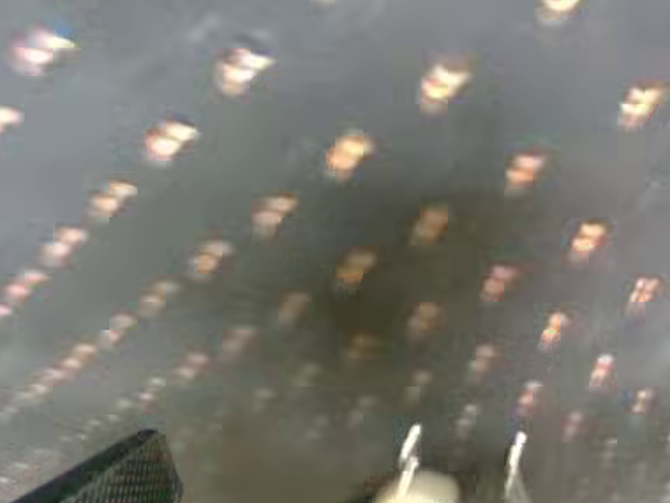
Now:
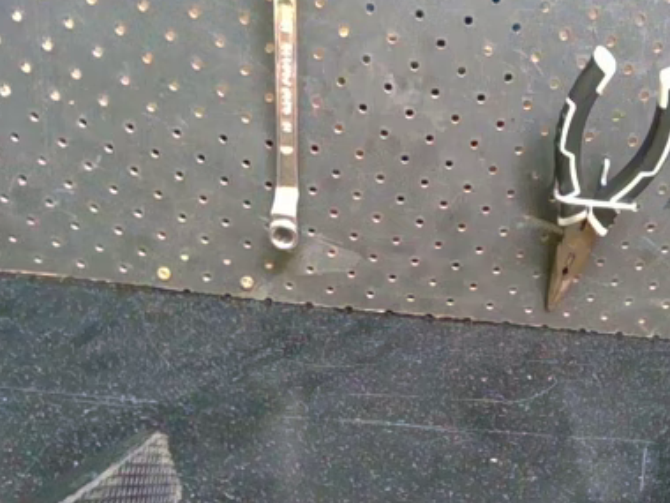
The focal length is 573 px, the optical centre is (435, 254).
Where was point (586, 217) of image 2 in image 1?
out of view
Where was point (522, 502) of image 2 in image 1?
out of view
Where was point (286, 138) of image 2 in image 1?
out of view
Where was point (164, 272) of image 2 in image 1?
out of view
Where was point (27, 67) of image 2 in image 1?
out of view
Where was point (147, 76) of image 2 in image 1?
out of view
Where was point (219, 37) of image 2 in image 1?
out of view
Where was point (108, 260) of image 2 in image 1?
out of view
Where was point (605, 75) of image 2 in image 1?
out of view
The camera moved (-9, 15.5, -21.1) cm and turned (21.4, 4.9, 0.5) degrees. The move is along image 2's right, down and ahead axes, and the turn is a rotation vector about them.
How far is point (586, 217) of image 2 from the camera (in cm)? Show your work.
Same point in image 1: out of view, so can't triangulate
Depth by eye ≈ 31.7 cm
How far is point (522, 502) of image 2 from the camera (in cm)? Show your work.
Same point in image 1: out of view, so can't triangulate
Depth by eye ≈ 26.7 cm
